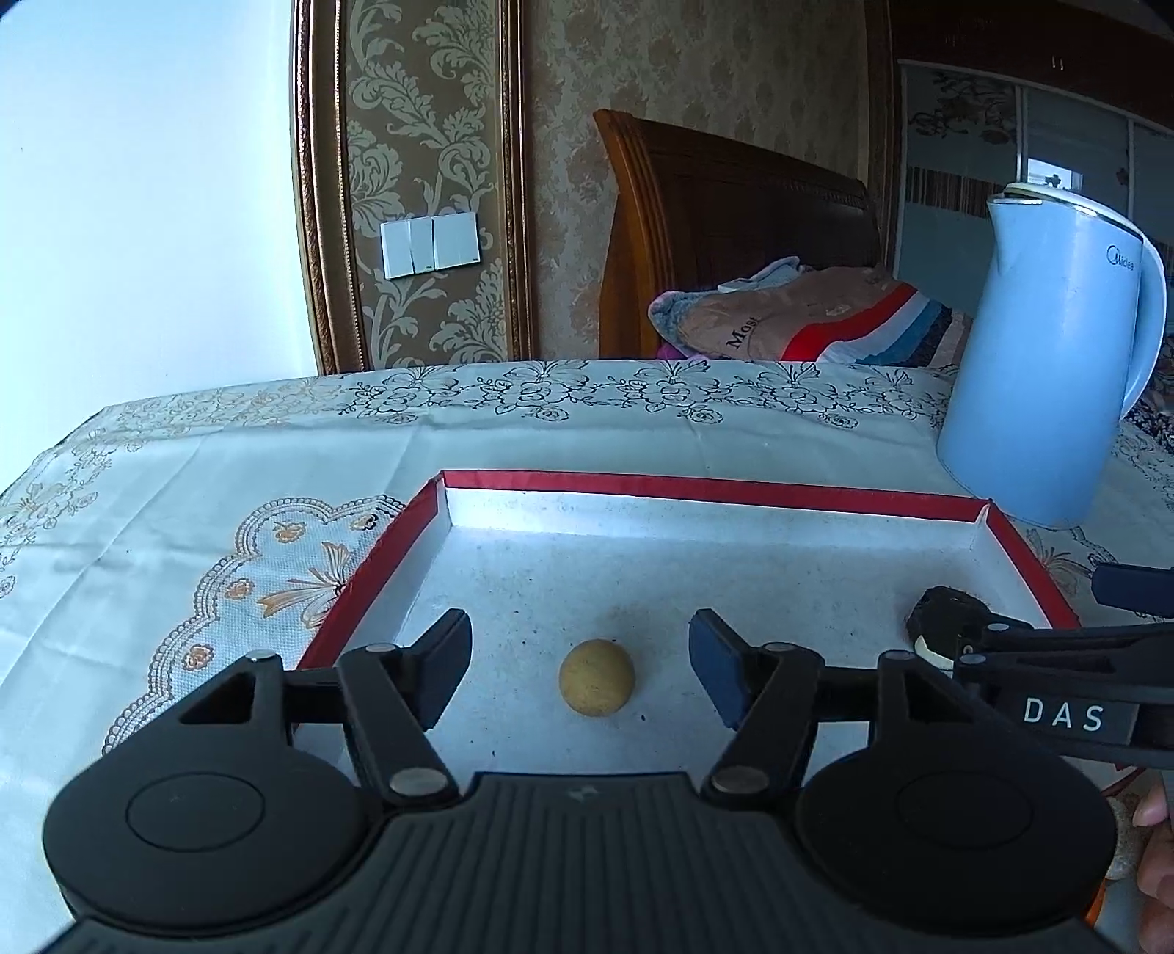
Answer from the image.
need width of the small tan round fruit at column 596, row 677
2.7 centimetres

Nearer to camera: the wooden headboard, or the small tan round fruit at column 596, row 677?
The small tan round fruit

